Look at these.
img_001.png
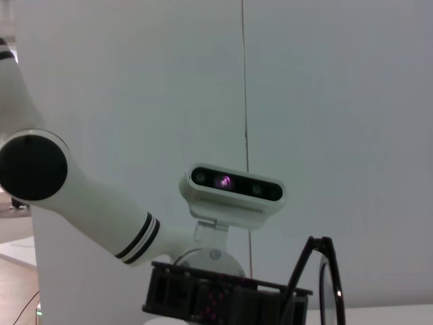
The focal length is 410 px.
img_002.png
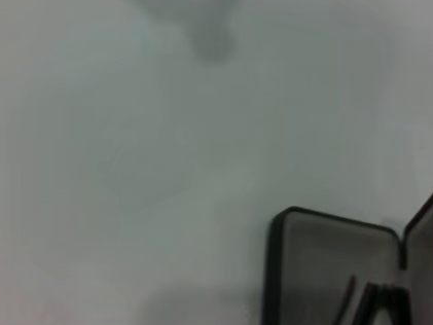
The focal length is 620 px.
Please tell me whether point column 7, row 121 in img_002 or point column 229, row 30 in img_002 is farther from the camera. Point column 229, row 30 in img_002
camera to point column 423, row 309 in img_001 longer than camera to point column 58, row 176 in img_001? Yes
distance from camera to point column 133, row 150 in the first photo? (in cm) 74.8 centimeters
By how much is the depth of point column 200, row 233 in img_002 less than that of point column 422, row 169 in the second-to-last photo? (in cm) 47.1 centimeters
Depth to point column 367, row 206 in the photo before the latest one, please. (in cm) 77.4 centimeters
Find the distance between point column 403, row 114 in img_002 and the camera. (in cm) 37.7 centimeters
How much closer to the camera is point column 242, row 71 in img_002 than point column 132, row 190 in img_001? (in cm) 42.0 centimeters
